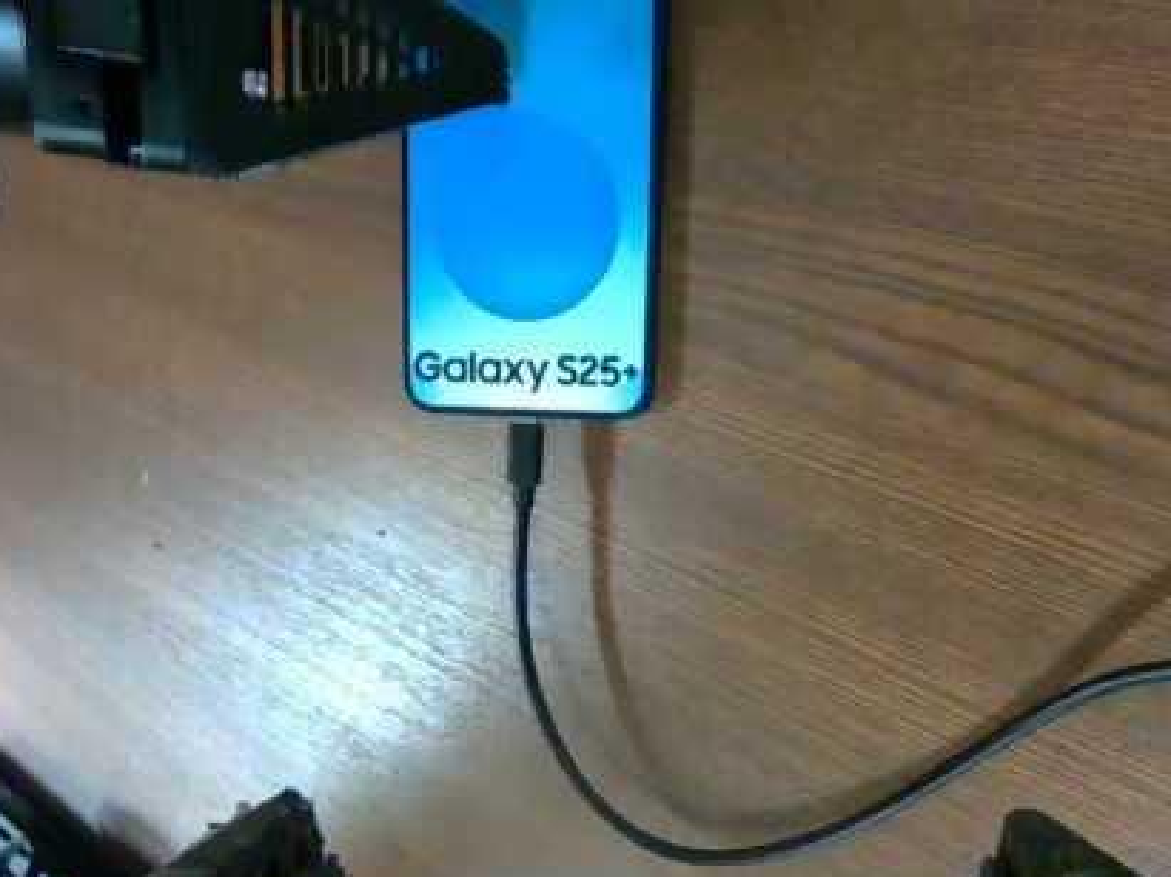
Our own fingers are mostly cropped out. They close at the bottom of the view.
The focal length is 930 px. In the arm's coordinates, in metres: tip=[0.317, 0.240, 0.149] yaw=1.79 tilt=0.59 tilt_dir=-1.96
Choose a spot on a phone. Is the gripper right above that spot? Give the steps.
Phone: at (537, 169)
Where the gripper would land: (971, 594)
Error right in the image ≈ -0.124 m
Error up in the image ≈ 0.115 m
Image right, in the arm's axes = (cos(yaw), sin(yaw)) = (cos(1.79), sin(1.79)) = (-0.217, 0.976)
Image up, in the arm's axes = (-sin(yaw), cos(yaw)) = (-0.976, -0.217)
Move = error right × image right + error up × image up = -0.124 × (-0.217, 0.976) + 0.115 × (-0.976, -0.217) = (-0.085, -0.146) m
Target = tip + move = (0.317, 0.240) + (-0.085, -0.146) = (0.232, 0.094) m
Length of the move = √((-0.085)² + (-0.146)²) = 0.169 m
Lined up (within 0.02 m)? 0.169 ≥ 0.02, so no
